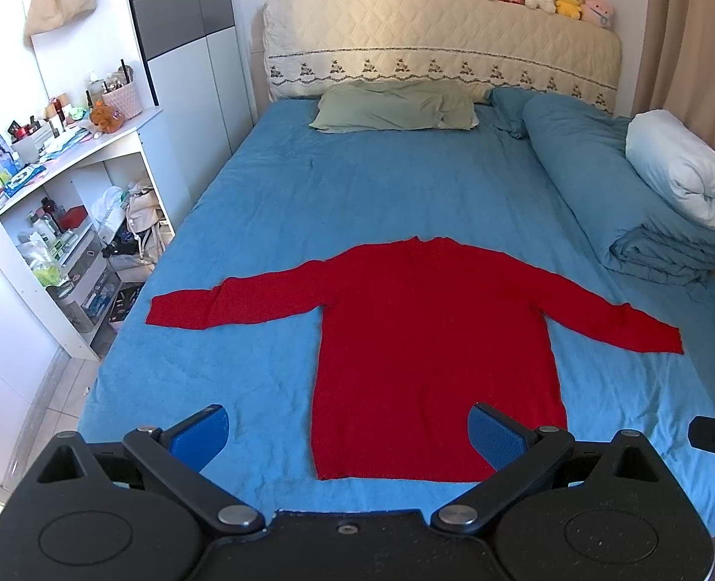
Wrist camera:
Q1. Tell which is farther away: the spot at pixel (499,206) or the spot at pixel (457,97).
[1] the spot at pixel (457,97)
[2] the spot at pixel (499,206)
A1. [1]

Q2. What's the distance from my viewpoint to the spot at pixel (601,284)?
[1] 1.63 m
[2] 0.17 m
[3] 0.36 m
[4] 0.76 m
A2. [4]

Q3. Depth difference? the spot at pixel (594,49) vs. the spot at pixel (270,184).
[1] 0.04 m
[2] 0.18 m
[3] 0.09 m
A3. [2]

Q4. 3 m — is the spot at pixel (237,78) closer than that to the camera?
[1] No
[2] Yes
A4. [2]

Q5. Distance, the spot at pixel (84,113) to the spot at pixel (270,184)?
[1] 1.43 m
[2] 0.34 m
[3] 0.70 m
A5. [3]

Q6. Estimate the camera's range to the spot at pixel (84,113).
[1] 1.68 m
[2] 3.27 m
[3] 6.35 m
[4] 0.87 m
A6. [4]

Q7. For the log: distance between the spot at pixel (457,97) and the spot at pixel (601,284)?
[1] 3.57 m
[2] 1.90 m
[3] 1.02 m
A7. [3]

